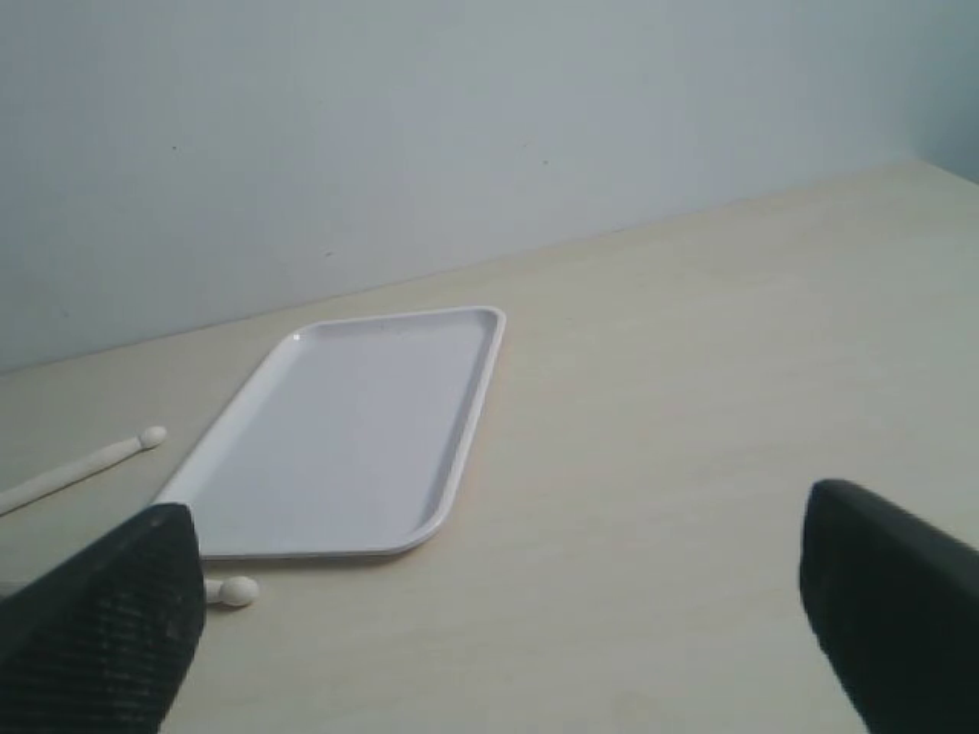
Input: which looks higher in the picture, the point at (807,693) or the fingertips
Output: The fingertips.
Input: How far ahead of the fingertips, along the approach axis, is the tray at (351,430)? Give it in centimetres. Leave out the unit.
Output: 35.5
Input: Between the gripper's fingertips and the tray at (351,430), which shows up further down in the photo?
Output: The gripper's fingertips.
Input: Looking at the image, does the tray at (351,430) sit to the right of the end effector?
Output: No.
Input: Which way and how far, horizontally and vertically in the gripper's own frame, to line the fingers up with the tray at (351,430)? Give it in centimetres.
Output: 8.9 left; 16.2 down
